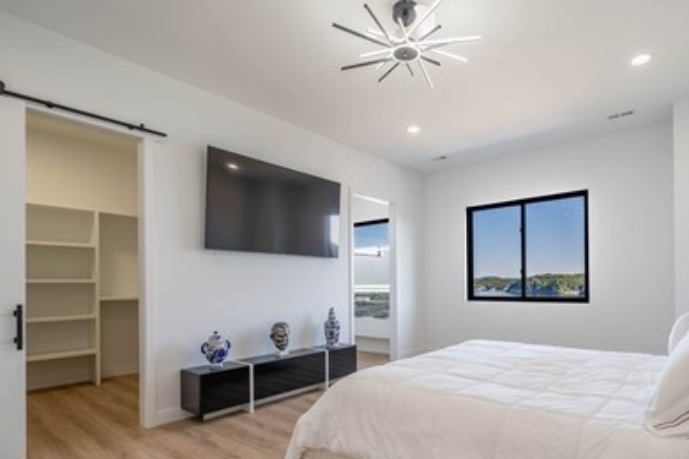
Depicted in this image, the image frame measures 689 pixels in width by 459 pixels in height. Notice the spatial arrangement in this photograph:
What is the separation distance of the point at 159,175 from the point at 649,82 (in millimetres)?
4213

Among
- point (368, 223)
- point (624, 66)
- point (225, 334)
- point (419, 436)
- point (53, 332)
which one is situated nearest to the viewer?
point (419, 436)

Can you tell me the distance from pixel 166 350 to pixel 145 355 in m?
0.16

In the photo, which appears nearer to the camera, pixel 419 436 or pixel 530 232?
pixel 419 436

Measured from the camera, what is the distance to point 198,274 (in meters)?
3.77

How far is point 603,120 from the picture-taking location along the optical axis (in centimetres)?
405

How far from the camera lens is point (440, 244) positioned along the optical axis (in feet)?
19.6

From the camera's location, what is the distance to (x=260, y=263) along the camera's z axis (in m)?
4.24

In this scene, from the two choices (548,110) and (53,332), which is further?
(53,332)

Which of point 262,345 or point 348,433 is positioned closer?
point 348,433

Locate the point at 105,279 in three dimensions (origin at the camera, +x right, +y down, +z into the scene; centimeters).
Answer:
(-282, 69, 526)

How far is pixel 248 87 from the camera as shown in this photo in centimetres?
387

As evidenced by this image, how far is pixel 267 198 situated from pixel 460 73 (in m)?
2.15

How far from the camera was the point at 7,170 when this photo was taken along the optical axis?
2.96 metres

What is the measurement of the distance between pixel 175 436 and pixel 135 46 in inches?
115

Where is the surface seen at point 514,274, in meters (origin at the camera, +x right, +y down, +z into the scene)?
(2.39, 0.65, 5.13)

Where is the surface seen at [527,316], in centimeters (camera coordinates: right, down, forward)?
(245, 118, 484)

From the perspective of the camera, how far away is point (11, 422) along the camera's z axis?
2734mm

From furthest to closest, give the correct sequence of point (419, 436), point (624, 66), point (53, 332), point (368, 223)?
point (368, 223), point (53, 332), point (624, 66), point (419, 436)

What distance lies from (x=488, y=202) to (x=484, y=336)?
190cm

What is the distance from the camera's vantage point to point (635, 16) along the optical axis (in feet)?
8.20

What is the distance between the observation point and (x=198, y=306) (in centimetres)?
373

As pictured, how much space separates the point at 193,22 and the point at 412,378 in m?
2.70
